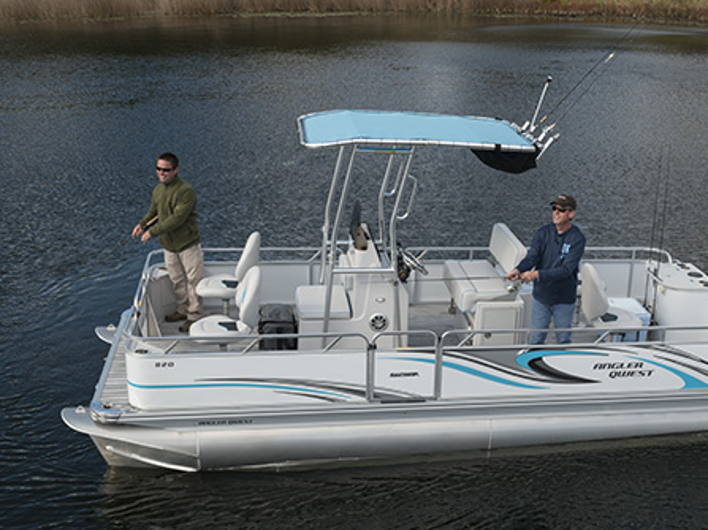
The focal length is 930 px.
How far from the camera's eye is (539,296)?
9.50m

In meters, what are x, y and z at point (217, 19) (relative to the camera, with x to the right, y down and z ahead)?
(-5.80, -10.70, 43.13)

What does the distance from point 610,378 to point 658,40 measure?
3209 centimetres

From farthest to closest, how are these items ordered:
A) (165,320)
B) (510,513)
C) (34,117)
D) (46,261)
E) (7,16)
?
(7,16)
(34,117)
(46,261)
(165,320)
(510,513)

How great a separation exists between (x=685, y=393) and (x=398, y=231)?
7956 millimetres

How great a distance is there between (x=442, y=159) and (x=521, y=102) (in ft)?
20.9

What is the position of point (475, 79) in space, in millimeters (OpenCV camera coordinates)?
(3856, -5783, 29405)

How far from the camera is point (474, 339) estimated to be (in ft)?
31.7

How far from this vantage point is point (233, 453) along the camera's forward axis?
9043 mm

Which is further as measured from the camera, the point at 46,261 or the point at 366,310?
the point at 46,261

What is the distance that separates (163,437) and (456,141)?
3.93 m

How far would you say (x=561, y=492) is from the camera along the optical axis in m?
8.82

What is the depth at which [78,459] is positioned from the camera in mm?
9695

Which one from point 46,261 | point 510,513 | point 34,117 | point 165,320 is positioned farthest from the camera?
point 34,117

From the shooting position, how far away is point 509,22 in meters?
43.2

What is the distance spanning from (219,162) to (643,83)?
14.7 meters

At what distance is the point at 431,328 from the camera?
1043cm

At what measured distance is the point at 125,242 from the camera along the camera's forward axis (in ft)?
53.2

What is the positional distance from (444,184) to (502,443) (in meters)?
10.4

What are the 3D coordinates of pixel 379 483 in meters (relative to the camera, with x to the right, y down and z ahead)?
(0.25, 2.14, 9.05)

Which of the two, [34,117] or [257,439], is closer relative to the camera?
[257,439]

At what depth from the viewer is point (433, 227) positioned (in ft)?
54.7
